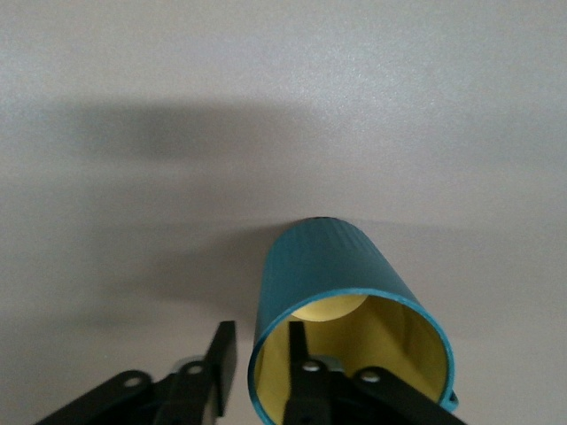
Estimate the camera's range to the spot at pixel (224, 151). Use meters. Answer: 0.198
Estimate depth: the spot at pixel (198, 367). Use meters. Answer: 0.117
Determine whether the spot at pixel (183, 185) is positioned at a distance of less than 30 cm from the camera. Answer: Yes.
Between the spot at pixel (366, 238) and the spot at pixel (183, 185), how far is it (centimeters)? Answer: 11.1
